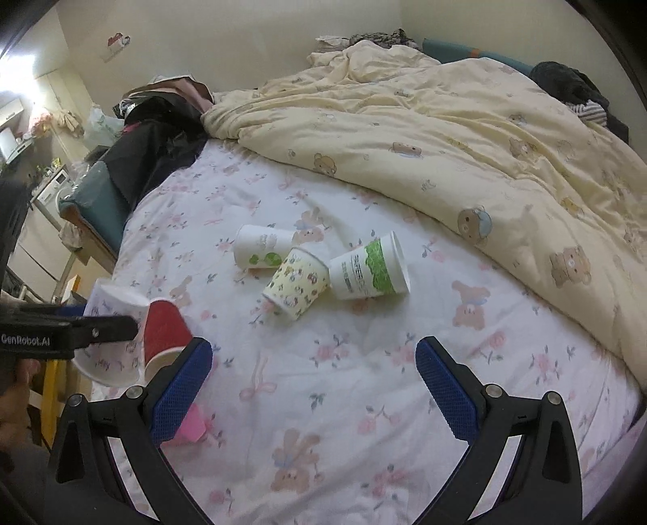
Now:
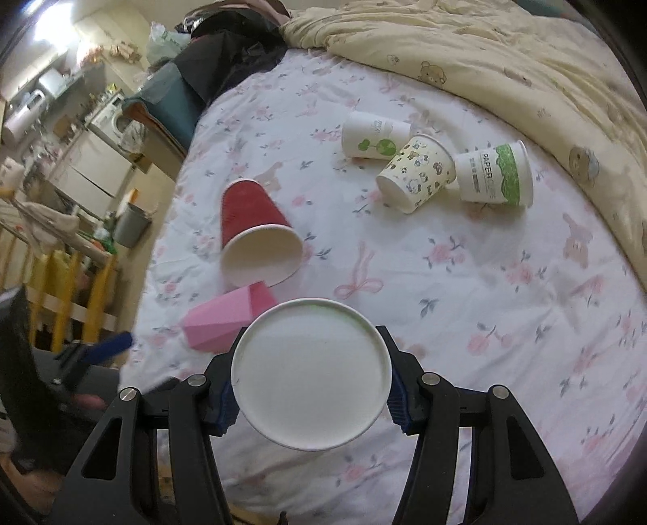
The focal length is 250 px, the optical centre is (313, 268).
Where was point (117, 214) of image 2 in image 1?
[62, 300]
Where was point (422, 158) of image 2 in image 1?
[297, 273]
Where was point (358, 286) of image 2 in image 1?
[257, 389]
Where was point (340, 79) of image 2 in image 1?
[244, 179]
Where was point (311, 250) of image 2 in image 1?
[218, 360]
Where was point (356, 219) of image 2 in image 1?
[252, 329]
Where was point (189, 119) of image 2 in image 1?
[117, 222]
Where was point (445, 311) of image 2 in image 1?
[333, 402]
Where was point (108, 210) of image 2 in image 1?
[54, 295]
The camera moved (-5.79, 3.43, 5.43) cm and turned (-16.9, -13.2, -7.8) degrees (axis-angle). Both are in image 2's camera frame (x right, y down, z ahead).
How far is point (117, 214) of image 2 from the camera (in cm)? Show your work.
In image 1: (62, 300)
Lens distortion: too large to triangulate
Depth ≈ 162.6 cm
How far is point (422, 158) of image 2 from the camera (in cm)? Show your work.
In image 1: (297, 273)
Lens distortion: too large to triangulate
Depth ≈ 21.3 cm
